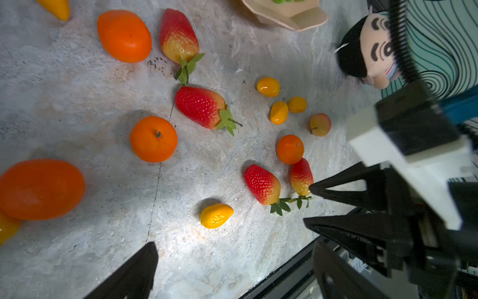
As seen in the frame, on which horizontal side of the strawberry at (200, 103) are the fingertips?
right
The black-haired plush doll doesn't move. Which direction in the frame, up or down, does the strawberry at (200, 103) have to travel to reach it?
up
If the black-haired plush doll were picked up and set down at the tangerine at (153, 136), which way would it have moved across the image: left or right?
left
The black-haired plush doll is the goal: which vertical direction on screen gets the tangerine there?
up
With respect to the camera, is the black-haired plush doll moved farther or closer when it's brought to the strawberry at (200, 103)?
closer
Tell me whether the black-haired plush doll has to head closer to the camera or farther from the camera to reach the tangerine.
closer
